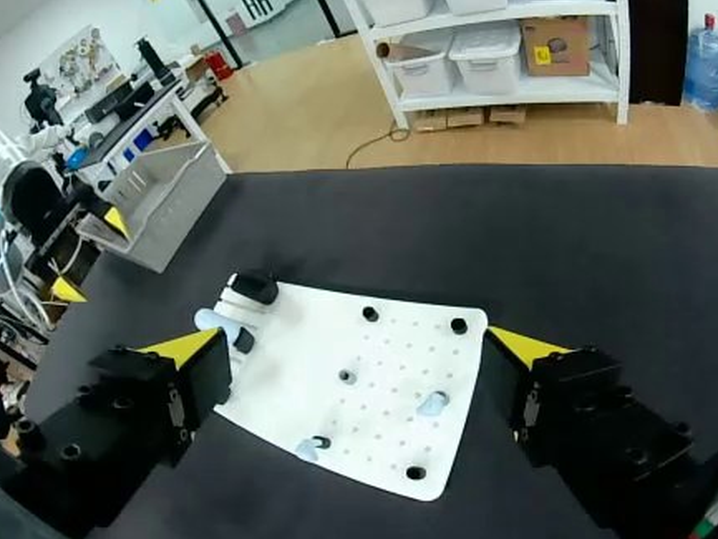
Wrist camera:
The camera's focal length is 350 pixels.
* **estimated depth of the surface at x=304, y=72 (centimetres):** 283.3
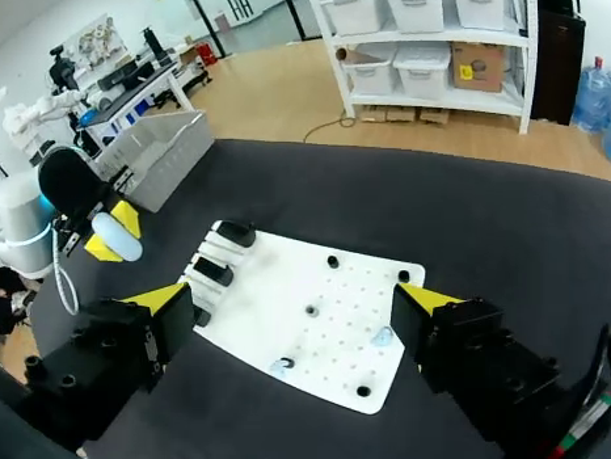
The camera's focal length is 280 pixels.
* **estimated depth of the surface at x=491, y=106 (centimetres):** 117.0
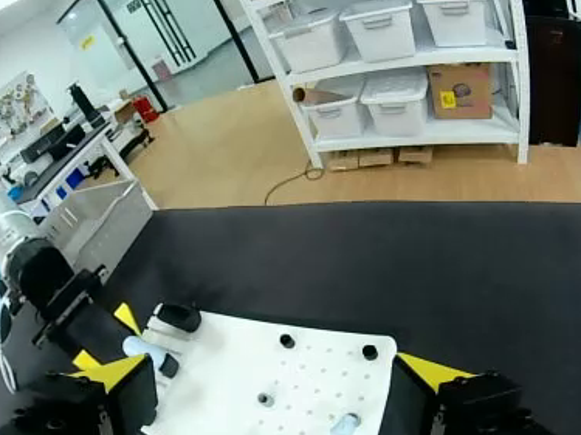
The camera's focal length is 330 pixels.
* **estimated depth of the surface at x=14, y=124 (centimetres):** 302.2
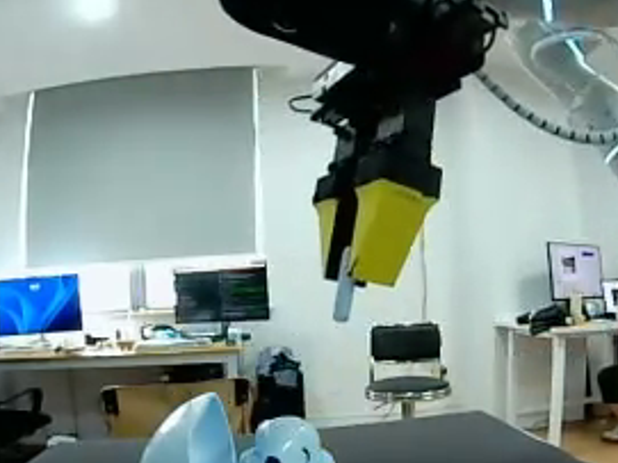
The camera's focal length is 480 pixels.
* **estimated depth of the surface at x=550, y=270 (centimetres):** 260.6
